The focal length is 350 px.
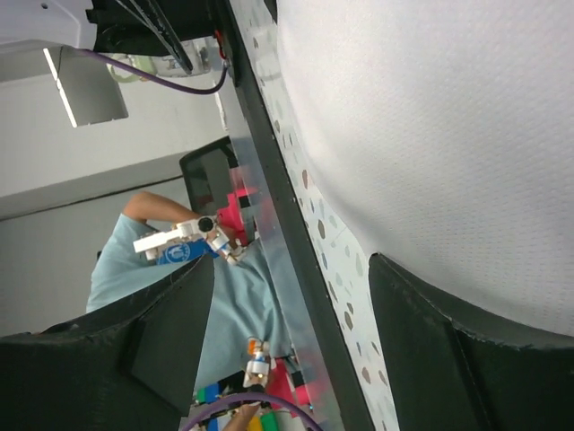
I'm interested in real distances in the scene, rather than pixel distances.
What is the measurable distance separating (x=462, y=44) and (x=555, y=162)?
3.4 cm

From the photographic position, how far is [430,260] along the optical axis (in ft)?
0.384

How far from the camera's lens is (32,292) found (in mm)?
2443

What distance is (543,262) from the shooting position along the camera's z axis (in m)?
0.075

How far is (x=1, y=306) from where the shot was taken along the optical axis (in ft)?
7.914

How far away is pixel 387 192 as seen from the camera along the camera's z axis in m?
0.126

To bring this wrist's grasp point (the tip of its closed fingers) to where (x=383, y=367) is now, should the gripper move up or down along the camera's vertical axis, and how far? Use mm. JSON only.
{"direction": "down", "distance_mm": 70}

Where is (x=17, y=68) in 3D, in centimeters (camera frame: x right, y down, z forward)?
(-179.2, -98.6, 226.0)

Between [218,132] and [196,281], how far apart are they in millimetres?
2386

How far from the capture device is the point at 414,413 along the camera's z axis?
9.6 centimetres

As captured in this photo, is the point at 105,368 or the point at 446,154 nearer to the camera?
the point at 105,368

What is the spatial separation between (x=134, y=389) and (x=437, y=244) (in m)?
0.092

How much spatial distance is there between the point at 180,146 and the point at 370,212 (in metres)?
2.376

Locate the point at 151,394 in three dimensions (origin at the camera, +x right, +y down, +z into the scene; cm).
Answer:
(-3.5, 4.2, 8.5)

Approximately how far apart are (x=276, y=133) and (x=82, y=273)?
2.672 m

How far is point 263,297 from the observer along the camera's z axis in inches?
40.96

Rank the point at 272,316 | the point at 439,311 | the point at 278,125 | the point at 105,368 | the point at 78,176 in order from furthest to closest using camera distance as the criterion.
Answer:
the point at 78,176 > the point at 272,316 > the point at 278,125 > the point at 439,311 > the point at 105,368

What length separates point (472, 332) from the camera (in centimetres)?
7.0

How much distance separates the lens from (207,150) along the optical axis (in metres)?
1.917

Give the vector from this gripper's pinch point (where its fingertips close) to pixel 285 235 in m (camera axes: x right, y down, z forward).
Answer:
(-0.009, -0.001, 0.266)

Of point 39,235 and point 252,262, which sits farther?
point 39,235

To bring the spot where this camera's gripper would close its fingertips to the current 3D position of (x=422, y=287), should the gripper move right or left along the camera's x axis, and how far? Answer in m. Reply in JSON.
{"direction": "right", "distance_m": 0.040}

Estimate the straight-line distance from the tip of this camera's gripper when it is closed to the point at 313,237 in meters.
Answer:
0.150

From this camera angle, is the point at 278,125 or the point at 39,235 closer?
the point at 278,125

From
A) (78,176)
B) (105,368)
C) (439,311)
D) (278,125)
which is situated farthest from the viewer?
(78,176)

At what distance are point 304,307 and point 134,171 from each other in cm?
226.8

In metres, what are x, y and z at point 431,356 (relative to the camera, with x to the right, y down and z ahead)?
(0.033, 0.032, 0.084)
